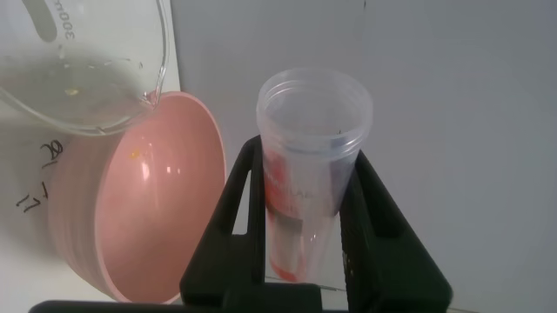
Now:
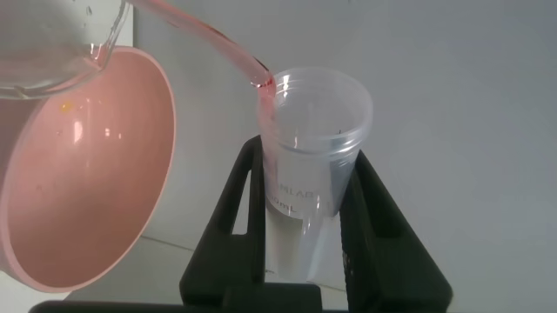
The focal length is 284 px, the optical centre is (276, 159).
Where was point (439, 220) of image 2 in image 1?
[517, 206]
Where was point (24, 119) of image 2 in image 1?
[105, 162]
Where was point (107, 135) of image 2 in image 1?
[168, 172]
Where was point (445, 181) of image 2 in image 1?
[513, 162]
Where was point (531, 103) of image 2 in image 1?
out of view
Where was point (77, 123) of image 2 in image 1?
[144, 166]
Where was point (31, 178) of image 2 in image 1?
[115, 218]
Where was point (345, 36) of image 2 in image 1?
[368, 38]
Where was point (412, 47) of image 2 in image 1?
[440, 31]
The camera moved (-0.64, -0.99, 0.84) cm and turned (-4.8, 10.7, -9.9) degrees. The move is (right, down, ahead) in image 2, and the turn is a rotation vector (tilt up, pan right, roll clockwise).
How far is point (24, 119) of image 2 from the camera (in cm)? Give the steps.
In image 1: (105, 162)
Lens distortion: small
With the camera's turn undone = (105, 162) rotated by (4.8, -10.7, 9.9) degrees = (26, 98)
Parallax in y = 98 - 119 = -21 px
Pixels from centre = 98 - 159 = -61 px
Depth = (focal length * move down - pixels from centre * move ahead) / parallax = (284 * (-0.99) - (-61) * 0.84) / (-21) = (-281.16 - (-51.24)) / (-21) = -229.92 / (-21) = 10.9 cm
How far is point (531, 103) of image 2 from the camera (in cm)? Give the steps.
In image 1: out of view, so can't triangulate
Depth by eye ~ 25.4 cm
